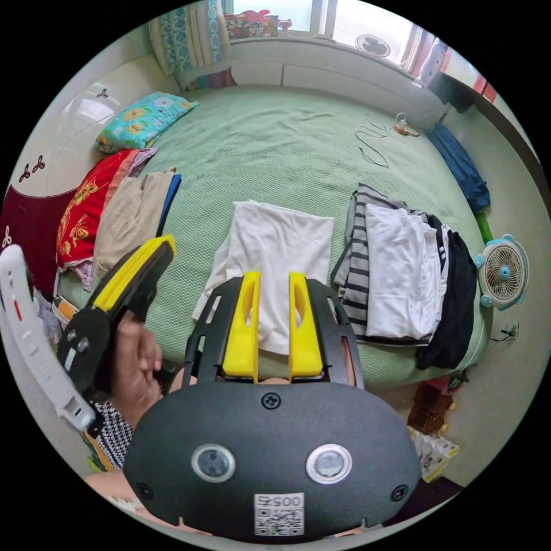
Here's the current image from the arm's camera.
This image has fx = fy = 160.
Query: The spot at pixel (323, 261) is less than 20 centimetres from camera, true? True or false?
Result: false
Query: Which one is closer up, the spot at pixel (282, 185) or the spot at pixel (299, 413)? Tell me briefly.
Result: Should be the spot at pixel (299, 413).
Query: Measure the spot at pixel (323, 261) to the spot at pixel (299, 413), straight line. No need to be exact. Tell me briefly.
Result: Somewhere around 31 centimetres.
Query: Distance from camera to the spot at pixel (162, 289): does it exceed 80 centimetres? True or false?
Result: false
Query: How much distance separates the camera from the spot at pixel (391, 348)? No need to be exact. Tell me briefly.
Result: It's roughly 28 centimetres from the lens.
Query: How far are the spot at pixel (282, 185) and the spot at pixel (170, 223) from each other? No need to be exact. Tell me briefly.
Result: 30 centimetres or so.
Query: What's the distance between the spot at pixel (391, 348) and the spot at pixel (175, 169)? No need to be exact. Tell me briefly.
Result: I get 72 centimetres.
